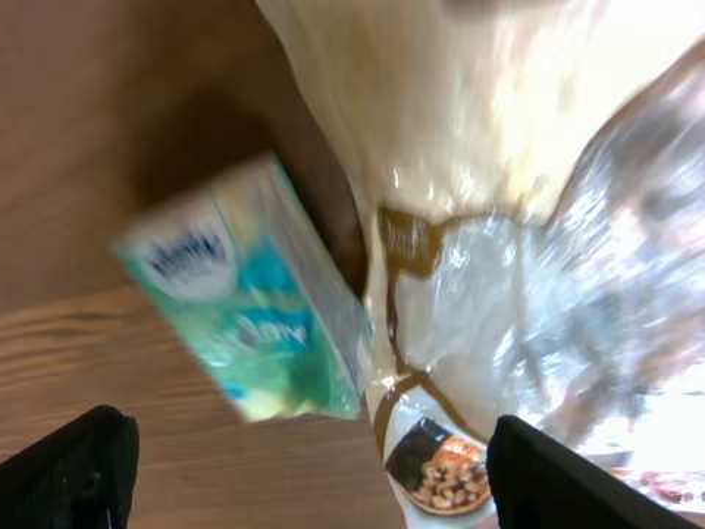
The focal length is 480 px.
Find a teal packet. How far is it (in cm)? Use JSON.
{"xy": [225, 257], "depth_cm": 12.5}
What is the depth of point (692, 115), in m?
0.092
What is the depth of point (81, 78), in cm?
13.8
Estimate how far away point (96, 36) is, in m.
0.131
